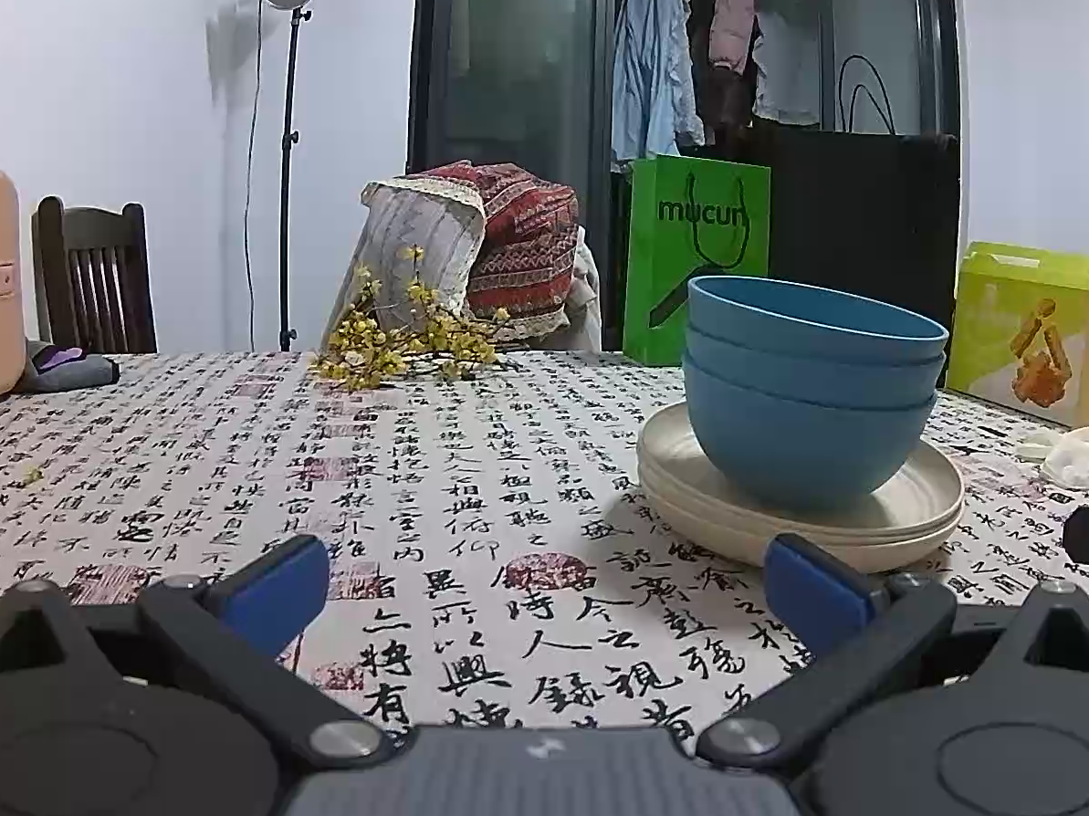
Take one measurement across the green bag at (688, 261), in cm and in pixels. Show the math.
True size ≈ 18.9 cm
Edge pixels: (628, 258), (766, 265)
Apparent size = √((766 − 628)² + (265 − 258)²) = 138 px
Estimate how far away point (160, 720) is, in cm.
5.5
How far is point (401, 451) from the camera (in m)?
0.501
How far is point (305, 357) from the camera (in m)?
0.856
